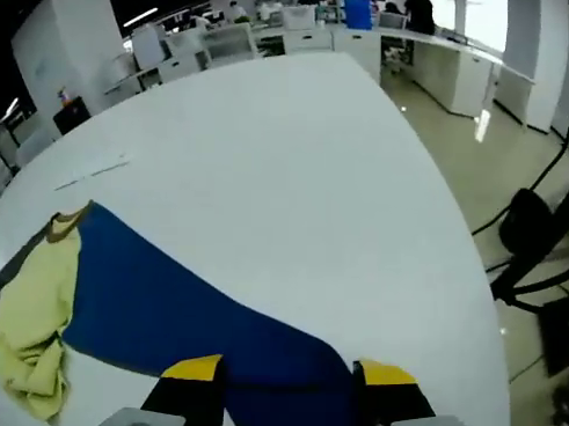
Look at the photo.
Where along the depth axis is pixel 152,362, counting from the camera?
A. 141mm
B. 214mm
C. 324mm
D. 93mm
A
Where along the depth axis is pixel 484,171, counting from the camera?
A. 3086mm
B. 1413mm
B
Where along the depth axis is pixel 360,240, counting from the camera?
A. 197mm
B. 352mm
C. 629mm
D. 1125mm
A
